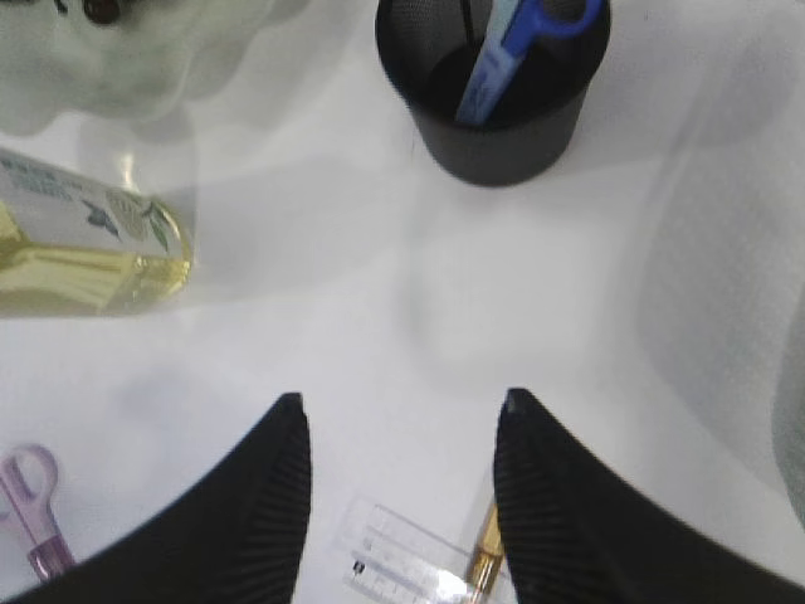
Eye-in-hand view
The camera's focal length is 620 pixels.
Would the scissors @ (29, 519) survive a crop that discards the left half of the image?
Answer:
No
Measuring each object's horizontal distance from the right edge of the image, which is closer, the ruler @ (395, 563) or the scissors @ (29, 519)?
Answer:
The ruler
